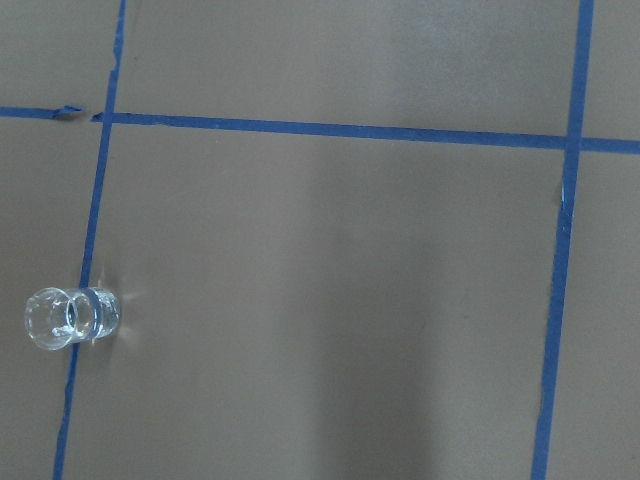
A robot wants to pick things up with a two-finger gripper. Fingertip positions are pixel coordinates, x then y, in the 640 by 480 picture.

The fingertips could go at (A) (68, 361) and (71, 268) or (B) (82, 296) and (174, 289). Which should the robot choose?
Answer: A

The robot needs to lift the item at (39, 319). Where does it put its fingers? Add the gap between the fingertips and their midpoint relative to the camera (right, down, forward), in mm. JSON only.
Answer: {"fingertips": [[71, 274], [79, 356]], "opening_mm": 71, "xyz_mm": [-213, 67, 400]}

